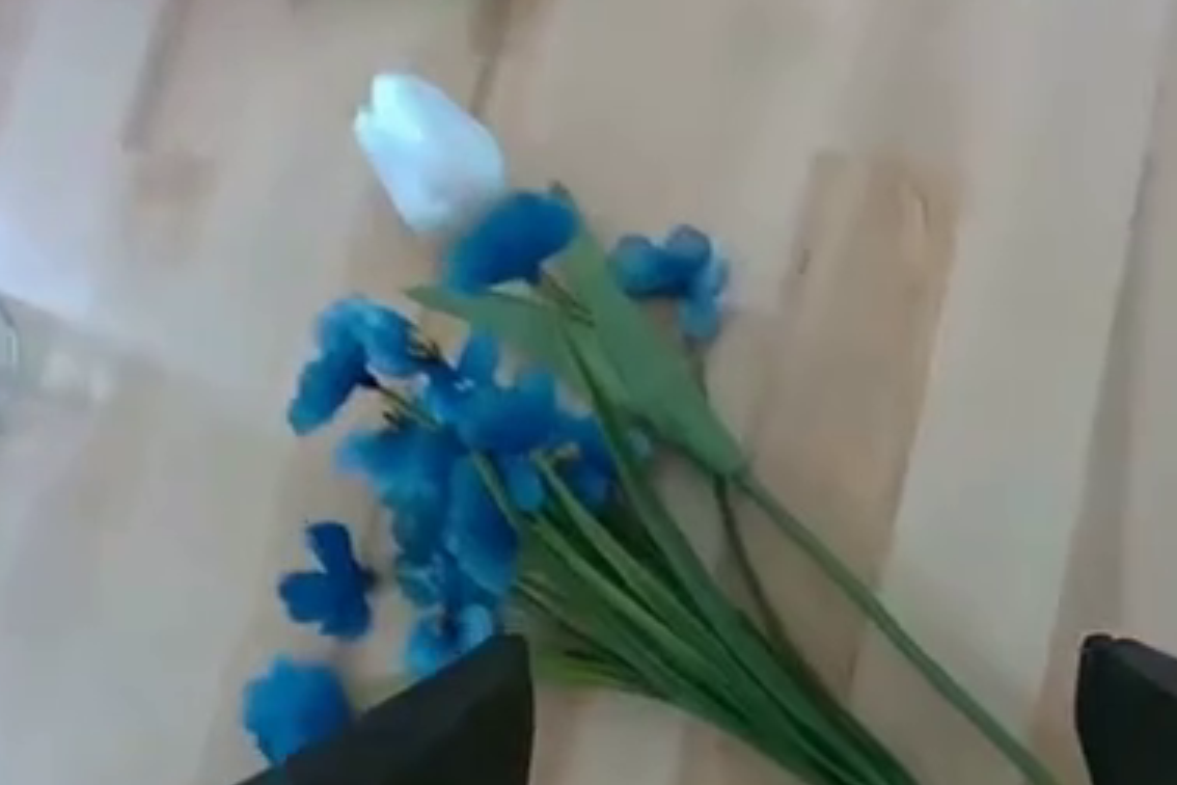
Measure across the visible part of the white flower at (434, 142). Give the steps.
True size ≈ 3.1 cm
Opposite edges: (377, 178), (475, 118)
Size in pixels = √((475 − 377)² + (178 − 118)²) = 115 px
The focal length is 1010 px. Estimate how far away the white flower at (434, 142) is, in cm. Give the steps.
Distance from the camera = focal length × true size ÷ size in pixels = 1010 × 3.1 ÷ 115 = 27.2 cm
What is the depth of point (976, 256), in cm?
26.7
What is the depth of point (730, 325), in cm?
27.5
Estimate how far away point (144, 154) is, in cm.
31.3
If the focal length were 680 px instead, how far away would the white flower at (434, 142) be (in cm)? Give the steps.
Distance from the camera = focal length × true size ÷ size in pixels = 680 × 3.1 ÷ 115 = 18.3 cm
